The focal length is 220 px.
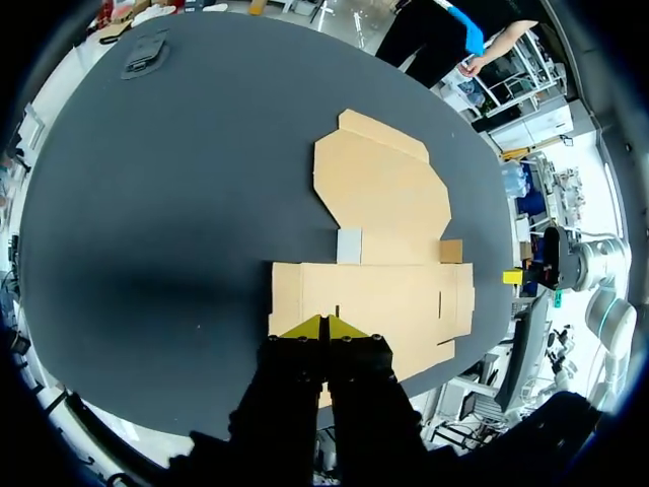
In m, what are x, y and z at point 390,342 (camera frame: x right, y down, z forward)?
(0.086, 0.139, 0.253)

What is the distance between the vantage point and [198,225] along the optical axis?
0.583 ft

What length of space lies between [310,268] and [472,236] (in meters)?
0.360

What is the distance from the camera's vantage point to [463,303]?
0.315 meters

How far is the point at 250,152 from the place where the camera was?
20.9 cm

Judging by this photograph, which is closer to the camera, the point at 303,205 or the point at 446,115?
the point at 303,205

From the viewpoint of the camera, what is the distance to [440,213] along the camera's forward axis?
1.076 feet

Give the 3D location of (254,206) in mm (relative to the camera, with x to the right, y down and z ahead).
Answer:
(-72, -32, 204)

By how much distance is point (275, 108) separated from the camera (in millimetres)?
227

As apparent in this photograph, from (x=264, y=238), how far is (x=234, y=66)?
0.828 ft

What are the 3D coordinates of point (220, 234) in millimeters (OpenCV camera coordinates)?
(-101, -3, 187)

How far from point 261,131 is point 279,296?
0.599ft

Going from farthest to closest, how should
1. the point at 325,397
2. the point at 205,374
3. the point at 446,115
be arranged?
the point at 446,115
the point at 325,397
the point at 205,374

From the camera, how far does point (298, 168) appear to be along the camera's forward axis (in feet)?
0.754

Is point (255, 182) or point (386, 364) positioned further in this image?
point (255, 182)

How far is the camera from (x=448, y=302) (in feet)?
1.031

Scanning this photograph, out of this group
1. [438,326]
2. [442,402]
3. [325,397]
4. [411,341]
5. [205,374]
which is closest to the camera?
[205,374]

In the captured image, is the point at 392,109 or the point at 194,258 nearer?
the point at 194,258

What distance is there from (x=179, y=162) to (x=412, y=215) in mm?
305

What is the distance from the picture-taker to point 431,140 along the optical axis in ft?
1.177

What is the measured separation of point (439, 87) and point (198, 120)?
3.174 m

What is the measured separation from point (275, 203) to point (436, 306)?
28.4 centimetres

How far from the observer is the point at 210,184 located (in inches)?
7.36
